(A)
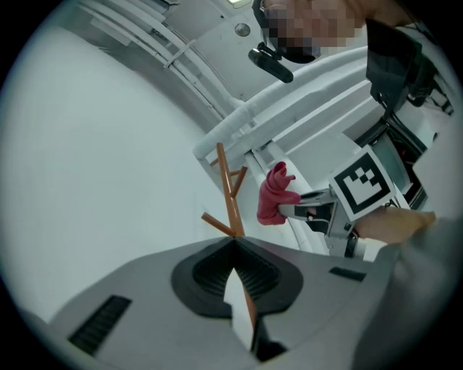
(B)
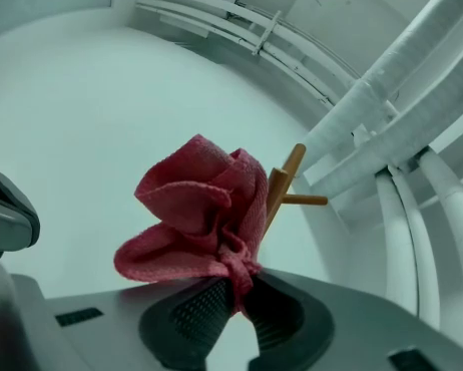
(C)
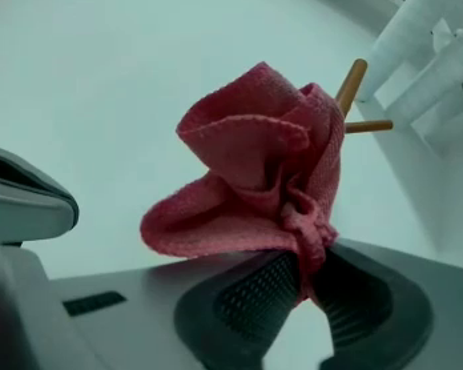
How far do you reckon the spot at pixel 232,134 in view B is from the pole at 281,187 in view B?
0.55 metres
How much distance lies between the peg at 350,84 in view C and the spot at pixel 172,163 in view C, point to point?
0.40 metres
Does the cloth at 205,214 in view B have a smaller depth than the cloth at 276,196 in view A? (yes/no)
Yes
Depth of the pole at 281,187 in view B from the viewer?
0.14 metres
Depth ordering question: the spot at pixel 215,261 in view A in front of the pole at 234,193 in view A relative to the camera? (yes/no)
Yes
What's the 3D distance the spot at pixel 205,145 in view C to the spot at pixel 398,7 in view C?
1.27 metres
